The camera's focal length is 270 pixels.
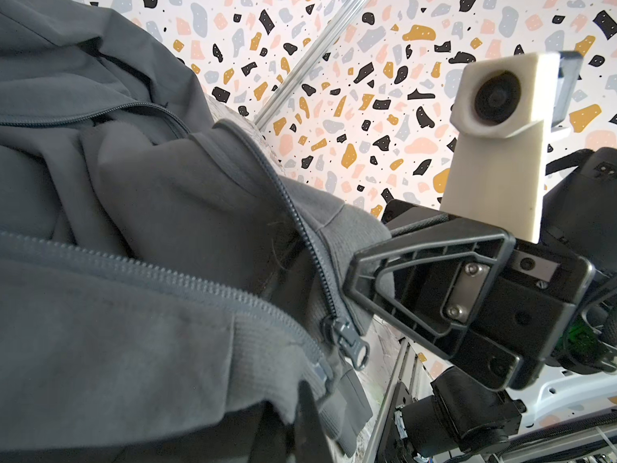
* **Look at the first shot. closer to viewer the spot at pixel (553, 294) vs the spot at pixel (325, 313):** spot at pixel (325, 313)
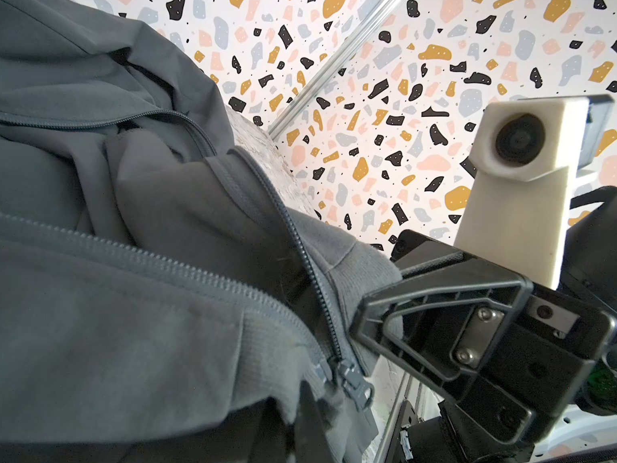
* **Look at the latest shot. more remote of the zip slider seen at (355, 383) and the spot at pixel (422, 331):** spot at pixel (422, 331)
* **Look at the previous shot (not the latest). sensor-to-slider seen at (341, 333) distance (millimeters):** 105
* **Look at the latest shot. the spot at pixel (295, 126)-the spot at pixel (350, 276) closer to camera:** spot at pixel (350, 276)
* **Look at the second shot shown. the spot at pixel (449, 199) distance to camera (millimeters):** 713
